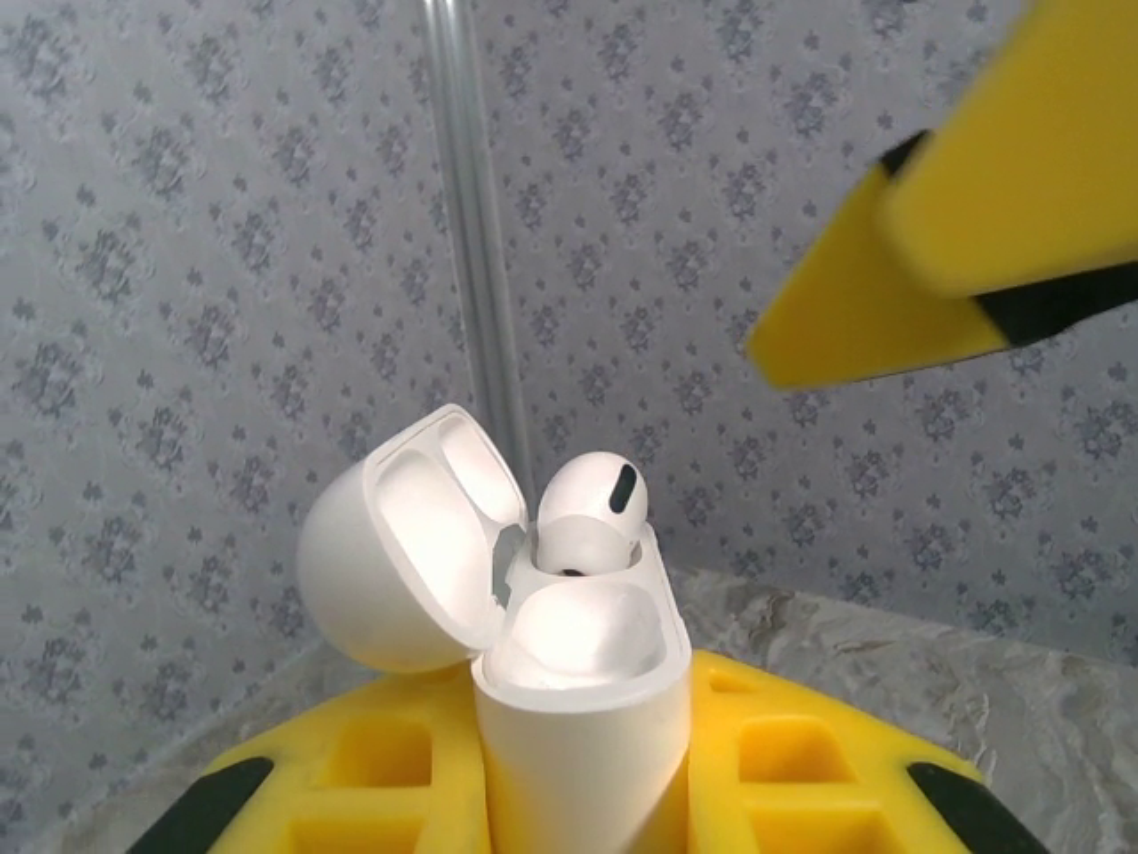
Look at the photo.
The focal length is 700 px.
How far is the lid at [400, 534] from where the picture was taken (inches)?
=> Around 2.7 inches.
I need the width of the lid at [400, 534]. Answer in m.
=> Around 0.022 meters.
